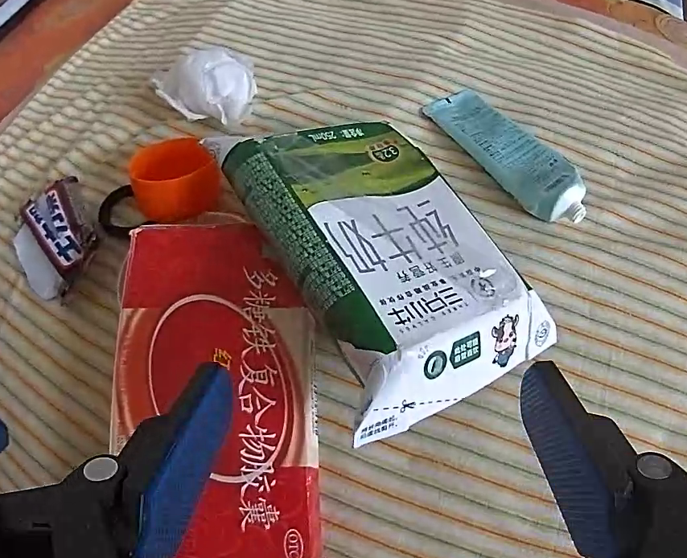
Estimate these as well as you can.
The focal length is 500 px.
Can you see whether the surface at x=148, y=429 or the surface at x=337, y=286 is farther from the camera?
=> Probably the surface at x=337, y=286.
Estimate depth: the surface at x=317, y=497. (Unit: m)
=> 0.157 meters.
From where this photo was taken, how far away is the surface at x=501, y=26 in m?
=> 0.296 meters from the camera.
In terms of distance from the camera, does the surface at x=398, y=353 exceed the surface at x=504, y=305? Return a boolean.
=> false
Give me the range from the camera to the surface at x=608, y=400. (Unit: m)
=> The camera is 0.178 meters from the surface at x=608, y=400.
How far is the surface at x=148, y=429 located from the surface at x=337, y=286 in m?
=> roughly 0.079 meters
